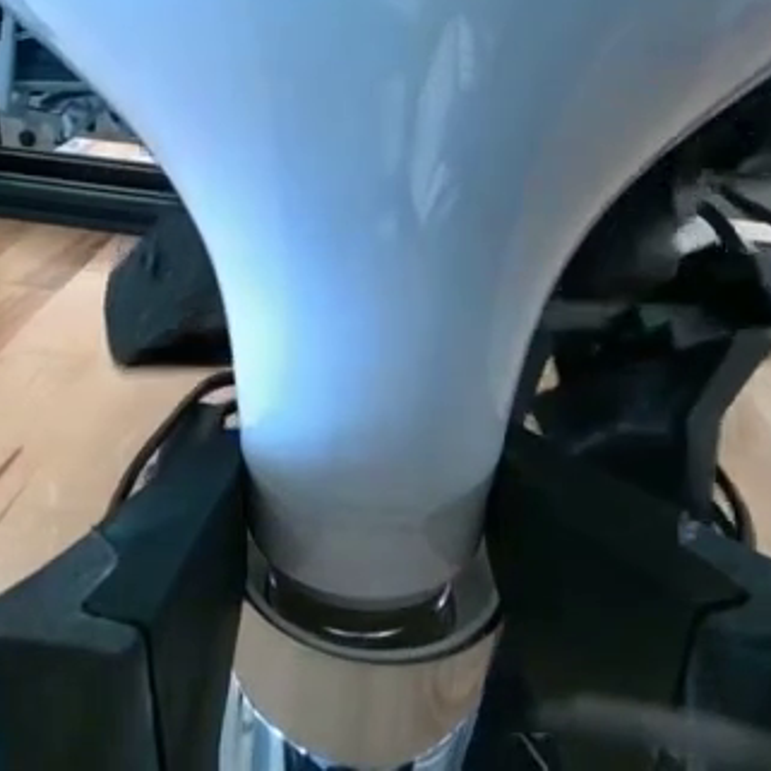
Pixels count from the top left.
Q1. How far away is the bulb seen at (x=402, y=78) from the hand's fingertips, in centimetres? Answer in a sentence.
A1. The gap from the gripper tips to the bulb seen at (x=402, y=78) is around 6.4 centimetres.

